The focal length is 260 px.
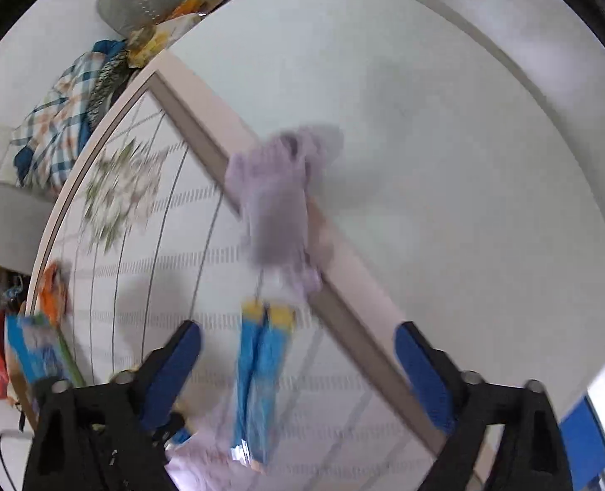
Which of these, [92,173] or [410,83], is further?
[92,173]

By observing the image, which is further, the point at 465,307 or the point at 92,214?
the point at 92,214

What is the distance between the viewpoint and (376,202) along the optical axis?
0.619 ft

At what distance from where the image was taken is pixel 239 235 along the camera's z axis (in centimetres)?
21.0

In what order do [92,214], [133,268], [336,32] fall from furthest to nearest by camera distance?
[92,214]
[133,268]
[336,32]

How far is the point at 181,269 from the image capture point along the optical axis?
0.221m

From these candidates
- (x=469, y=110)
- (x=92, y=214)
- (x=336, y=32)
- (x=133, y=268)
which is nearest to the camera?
(x=469, y=110)

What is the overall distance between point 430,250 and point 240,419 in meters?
0.223

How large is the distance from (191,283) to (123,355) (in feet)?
0.526

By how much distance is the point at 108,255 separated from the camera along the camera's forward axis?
246 mm

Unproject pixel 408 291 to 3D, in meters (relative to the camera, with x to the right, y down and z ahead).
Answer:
(0.081, 0.035, 0.182)

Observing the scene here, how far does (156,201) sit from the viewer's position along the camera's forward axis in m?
0.230

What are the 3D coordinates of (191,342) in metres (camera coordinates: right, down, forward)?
(-0.045, 0.039, 0.093)

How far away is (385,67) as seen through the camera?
0.613ft

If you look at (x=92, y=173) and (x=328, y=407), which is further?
(x=92, y=173)

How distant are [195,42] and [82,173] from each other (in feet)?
0.808

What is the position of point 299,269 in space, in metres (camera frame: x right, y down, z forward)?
(-0.002, 0.017, 0.189)

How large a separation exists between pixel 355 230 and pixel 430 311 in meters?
0.087

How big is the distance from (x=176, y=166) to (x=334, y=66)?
18.1 cm

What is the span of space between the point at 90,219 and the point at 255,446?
1.130 ft

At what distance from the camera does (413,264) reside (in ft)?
0.598

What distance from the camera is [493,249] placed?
0.168m

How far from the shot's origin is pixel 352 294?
0.624 ft
